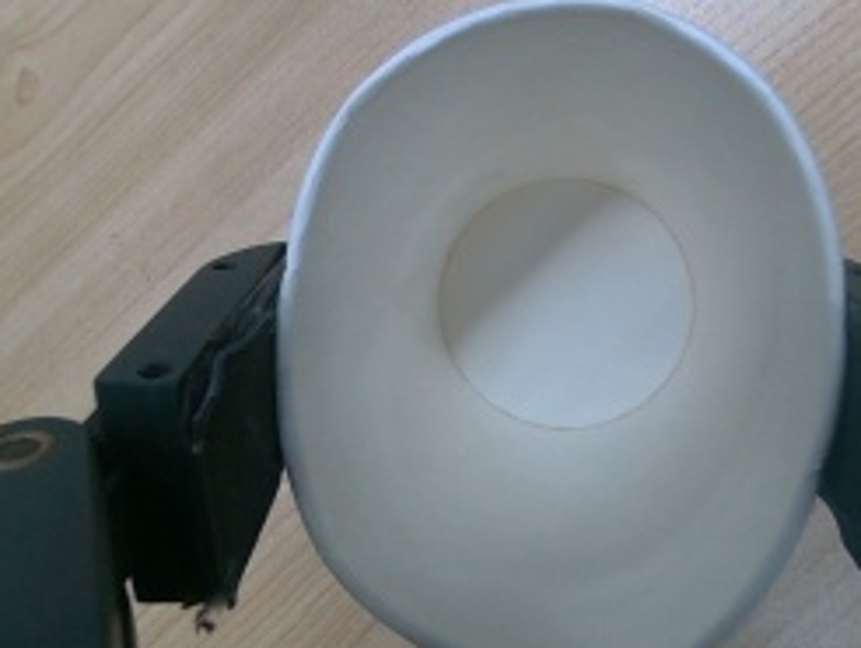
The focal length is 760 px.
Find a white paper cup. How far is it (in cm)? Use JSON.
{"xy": [558, 411], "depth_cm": 15.6}
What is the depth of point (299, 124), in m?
0.18
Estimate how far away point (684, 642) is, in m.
0.08
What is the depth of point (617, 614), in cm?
8.9
